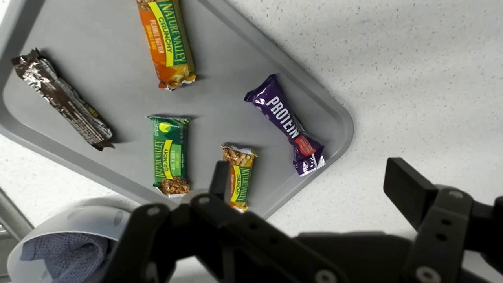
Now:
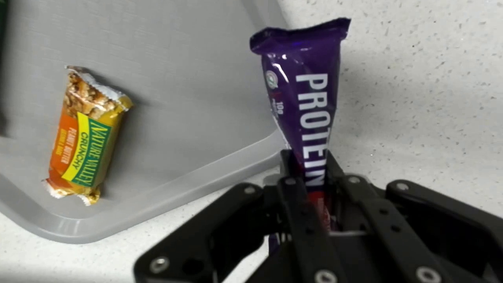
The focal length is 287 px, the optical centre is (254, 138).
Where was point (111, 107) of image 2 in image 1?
[248, 157]
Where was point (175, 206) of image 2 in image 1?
[289, 198]
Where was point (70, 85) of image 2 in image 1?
[226, 154]
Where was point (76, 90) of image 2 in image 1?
[229, 155]
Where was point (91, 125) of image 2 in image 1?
[241, 169]
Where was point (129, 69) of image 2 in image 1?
[248, 135]
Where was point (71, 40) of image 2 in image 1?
[218, 132]
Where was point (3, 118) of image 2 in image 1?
[190, 181]
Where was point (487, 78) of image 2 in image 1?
[446, 67]
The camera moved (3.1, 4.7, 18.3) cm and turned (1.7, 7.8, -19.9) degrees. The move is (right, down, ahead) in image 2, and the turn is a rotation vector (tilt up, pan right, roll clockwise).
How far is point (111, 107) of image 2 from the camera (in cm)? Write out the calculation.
In image 1: (248, 157)
Lens distortion: small
Without the rotation = (248, 157) rotated by (-1.7, -7.8, 19.9) degrees = (202, 156)
Shift in x = 202 - 111 = 91 px
Pixels from centre = 202 - 254 = -52 px
Depth = (focal length · move right - pixels from centre · move ahead) / shift = (287 · 3.1 - (-52) · 18.3) / 91 = (889.7 - (-951.6)) / 91 = 1841.3 / 91 = 20.2 cm
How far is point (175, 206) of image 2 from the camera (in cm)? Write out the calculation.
In image 1: (289, 198)
Lens distortion: small
Without the rotation = (289, 198) rotated by (-1.7, -7.8, 19.9) degrees = (227, 208)
Shift in x = 227 - 175 = 52 px
Pixels from centre = 227 - 254 = -27 px
Depth = (focal length · move right - pixels from centre · move ahead) / shift = (287 · 3.1 - (-27) · 18.3) / 52 = (889.7 - (-494.1)) / 52 = 1383.8 / 52 = 26.6 cm
